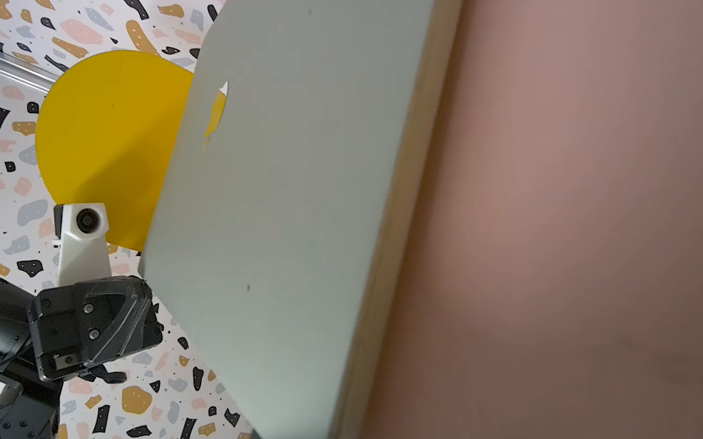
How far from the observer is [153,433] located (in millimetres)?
715

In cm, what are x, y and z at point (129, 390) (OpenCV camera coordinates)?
(-47.1, 34.2, 69.0)

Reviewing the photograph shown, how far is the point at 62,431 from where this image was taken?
2.012 feet

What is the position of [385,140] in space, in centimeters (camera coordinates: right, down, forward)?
(0.5, -1.3, 7.0)

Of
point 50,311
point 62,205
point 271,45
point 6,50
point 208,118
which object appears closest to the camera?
point 271,45

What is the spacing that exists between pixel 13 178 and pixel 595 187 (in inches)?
33.65

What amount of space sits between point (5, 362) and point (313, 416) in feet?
1.256

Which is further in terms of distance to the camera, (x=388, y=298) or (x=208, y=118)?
(x=208, y=118)

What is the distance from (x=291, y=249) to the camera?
8.6 centimetres

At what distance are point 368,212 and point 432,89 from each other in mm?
23

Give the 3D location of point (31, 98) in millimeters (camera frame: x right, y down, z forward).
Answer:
(-608, -218, 599)

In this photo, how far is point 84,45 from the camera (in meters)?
0.507

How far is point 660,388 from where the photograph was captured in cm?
4.6

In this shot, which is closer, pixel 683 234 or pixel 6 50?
pixel 683 234

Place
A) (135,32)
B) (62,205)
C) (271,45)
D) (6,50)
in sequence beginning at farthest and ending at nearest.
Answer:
(6,50), (135,32), (62,205), (271,45)

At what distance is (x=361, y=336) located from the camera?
6.7cm

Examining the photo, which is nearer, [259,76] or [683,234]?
[683,234]

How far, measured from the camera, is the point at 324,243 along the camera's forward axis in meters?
0.077

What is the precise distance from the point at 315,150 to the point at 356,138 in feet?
0.053

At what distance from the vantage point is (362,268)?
68 millimetres

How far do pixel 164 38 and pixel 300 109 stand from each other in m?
0.491

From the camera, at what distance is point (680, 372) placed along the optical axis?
4.5 cm

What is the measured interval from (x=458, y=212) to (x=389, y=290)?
0.056ft
